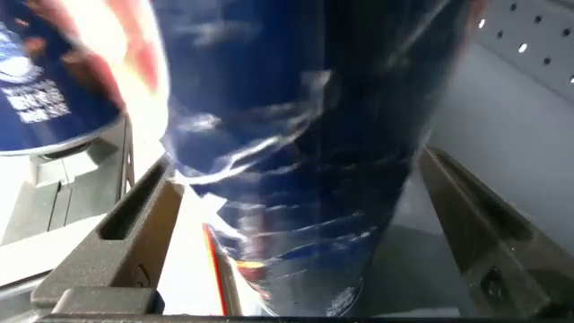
measured depth of pixel (56, 222): 13.5 in
far object pixel (487, 98) vs pixel (148, 206): pixel (487, 98)
depth of pixel (169, 209): 3.9 in
closest between pixel (570, 157) and pixel (148, 257): pixel (148, 257)
pixel (464, 109) depth (from camera): 9.6 in
pixel (169, 209) to pixel (570, 157) dist: 10.6 in
